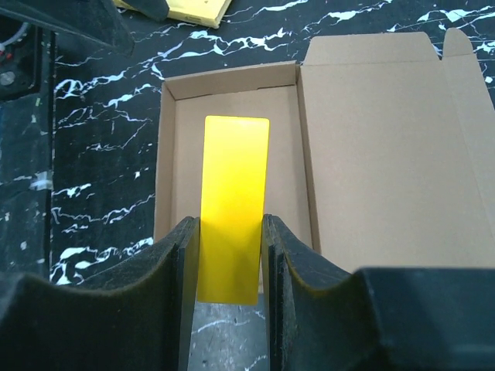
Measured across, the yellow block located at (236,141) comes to 28 millimetres.
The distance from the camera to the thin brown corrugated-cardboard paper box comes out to 251 millimetres.
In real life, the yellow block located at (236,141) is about 86 millimetres long.
